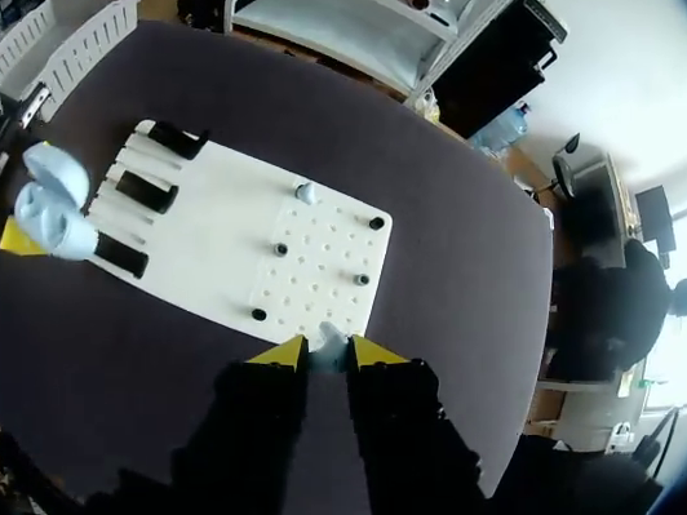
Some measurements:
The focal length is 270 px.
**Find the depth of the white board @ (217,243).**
I'd estimate 222 millimetres.

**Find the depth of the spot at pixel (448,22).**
I'd estimate 845 millimetres.

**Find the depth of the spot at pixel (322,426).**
I'd estimate 231 millimetres.

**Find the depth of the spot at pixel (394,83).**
I'd estimate 1196 millimetres.

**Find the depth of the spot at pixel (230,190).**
I'd estimate 233 millimetres.

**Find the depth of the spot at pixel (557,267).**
I'd estimate 1547 millimetres.

